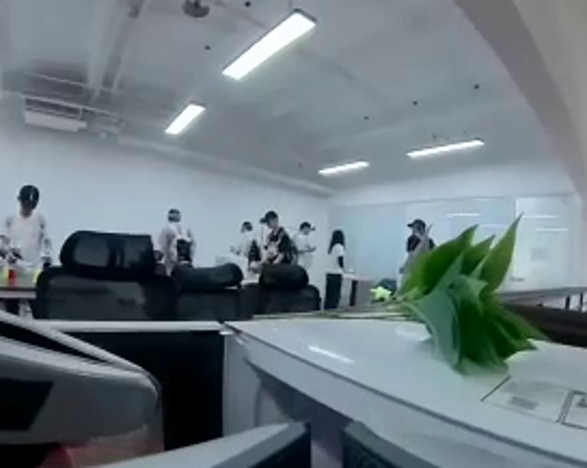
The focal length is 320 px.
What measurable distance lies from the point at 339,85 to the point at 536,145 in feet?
9.835

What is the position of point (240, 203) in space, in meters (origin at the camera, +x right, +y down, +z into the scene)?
(-0.981, -0.563, 6.064)

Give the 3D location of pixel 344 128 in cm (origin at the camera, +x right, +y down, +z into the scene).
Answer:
(87.2, -188.5, 563.2)

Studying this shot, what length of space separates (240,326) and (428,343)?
0.594 feet

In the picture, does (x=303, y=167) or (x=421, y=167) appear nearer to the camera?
(x=421, y=167)

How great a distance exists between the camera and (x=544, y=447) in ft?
0.319

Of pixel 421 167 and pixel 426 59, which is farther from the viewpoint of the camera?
pixel 421 167

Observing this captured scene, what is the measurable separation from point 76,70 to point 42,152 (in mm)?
1399

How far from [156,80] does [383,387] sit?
5311mm

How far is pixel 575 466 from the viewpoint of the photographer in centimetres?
8.5

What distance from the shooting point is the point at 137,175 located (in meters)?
5.175

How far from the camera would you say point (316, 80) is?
4293mm

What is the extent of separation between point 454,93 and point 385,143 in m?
1.758

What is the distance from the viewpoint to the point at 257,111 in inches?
208.87

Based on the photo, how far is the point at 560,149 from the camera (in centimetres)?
207.7

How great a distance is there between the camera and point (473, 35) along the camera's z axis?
287.6 cm

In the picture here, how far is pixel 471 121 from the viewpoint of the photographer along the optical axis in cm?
437.2

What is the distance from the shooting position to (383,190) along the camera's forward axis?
580.0 cm

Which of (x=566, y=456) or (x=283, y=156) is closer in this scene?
(x=566, y=456)

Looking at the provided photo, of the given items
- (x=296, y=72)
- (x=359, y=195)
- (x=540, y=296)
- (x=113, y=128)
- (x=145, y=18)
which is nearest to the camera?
(x=540, y=296)

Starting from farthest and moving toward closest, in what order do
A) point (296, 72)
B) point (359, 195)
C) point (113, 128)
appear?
point (359, 195), point (113, 128), point (296, 72)

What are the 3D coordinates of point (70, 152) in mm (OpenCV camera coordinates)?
(-3480, -1309, 4623)

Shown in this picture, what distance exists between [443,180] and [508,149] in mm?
1164
